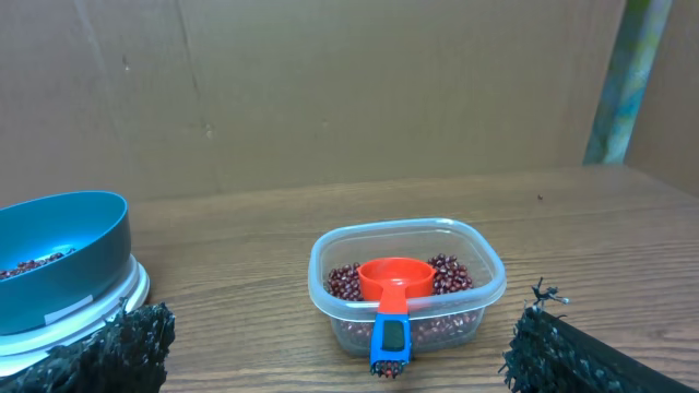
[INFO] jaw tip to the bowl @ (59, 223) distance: 44.1 cm
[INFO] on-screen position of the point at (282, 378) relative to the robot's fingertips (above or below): below
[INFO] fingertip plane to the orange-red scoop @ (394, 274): 19.9 cm
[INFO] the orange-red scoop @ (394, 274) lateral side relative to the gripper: right
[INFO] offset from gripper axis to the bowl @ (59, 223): 32.5 cm to the left; 12.2 cm down
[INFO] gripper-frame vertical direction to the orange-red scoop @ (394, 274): down
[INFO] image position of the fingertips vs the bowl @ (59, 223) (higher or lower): lower
